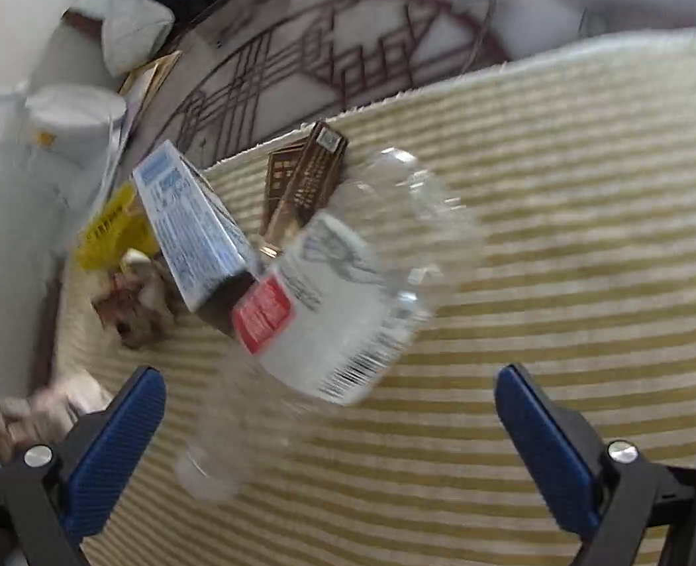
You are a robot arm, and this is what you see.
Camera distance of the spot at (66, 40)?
That's 22.1 inches.
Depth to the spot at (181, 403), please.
The spot at (181, 403) sits about 9.5 inches away.
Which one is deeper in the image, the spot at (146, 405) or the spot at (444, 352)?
Probably the spot at (444, 352).
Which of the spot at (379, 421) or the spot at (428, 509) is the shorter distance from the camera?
The nearer one is the spot at (428, 509).
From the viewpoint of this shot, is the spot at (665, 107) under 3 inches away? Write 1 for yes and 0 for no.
0
